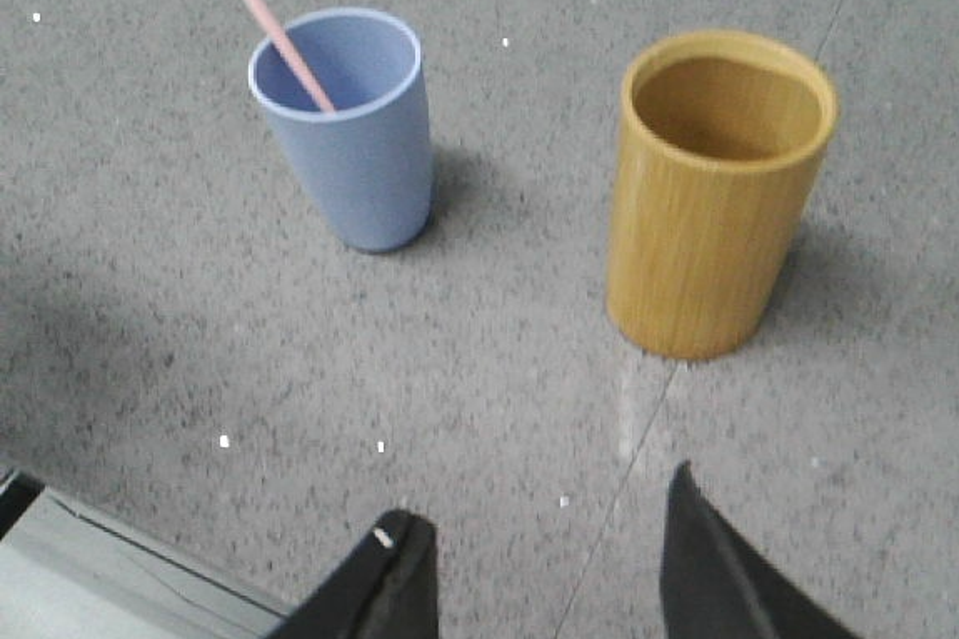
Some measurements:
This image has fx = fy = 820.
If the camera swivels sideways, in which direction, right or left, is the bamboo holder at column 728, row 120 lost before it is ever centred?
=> left
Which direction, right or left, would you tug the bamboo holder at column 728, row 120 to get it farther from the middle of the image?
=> right
